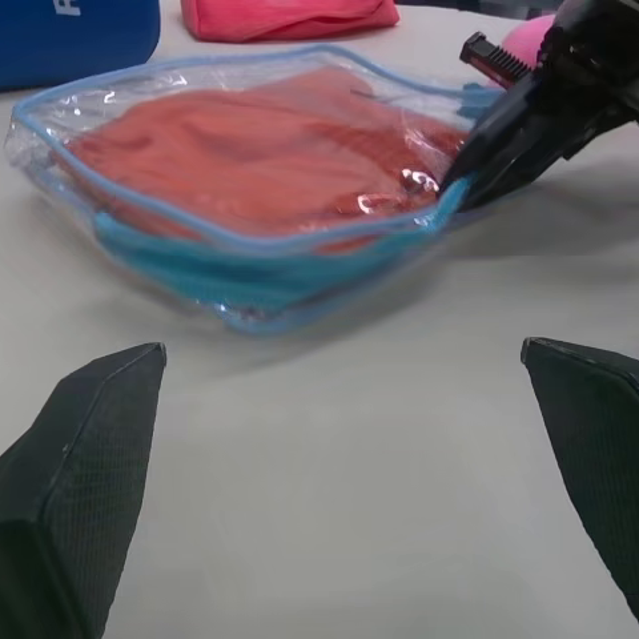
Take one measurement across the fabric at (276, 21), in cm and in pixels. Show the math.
True span ≈ 23.9 cm
Edges: (185, 21), (397, 21)
Apparent span = 397 − 185 = 212 px
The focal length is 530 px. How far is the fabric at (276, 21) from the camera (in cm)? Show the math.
Depth = focal length × true span ÷ apparent span = 530 × 23.9 ÷ 212 = 59.8 cm
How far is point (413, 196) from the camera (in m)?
0.227
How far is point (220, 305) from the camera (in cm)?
18.9
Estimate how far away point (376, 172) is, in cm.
23.5
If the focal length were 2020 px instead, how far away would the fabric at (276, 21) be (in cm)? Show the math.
Depth = focal length × true span ÷ apparent span = 2020 × 23.9 ÷ 212 = 227.7 cm
